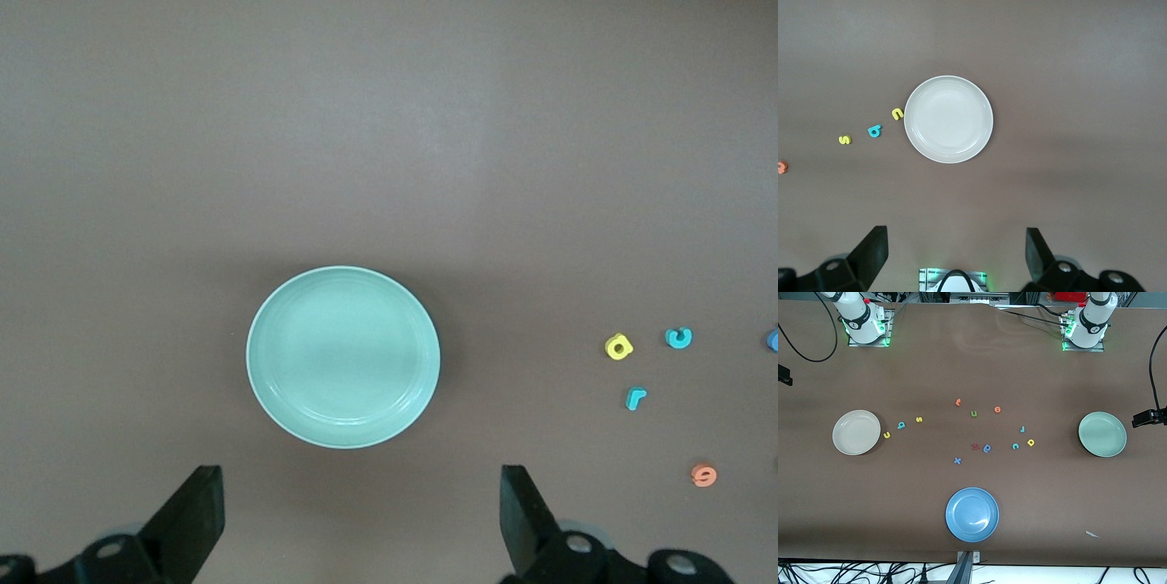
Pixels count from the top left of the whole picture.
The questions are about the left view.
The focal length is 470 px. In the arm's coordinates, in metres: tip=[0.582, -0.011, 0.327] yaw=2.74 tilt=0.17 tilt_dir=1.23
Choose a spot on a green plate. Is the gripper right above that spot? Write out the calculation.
Green plate: pixel (343, 356)
Where the gripper would land: (378, 279)
Offset right in the image ≈ -0.040 m
Offset up in the image ≈ -0.084 m
Image right, in the arm's axes = (cos(yaw), sin(yaw)) = (cos(2.74), sin(2.74)) = (-0.920, 0.391)
Image up, in the arm's axes = (-sin(yaw), cos(yaw)) = (-0.391, -0.920)
Move = offset right × image right + offset up × image up = -0.040 × (-0.920, 0.391) + (-0.084) × (-0.391, -0.920) = (0.070, 0.062) m
Target = tip + move = (0.582, -0.011) + (0.070, 0.062) = (0.652, 0.051) m
Distance to move = √(0.070² + 0.062²) = 0.094 m
Lined up (within 0.02 m)? 0.094 ≥ 0.02, so no
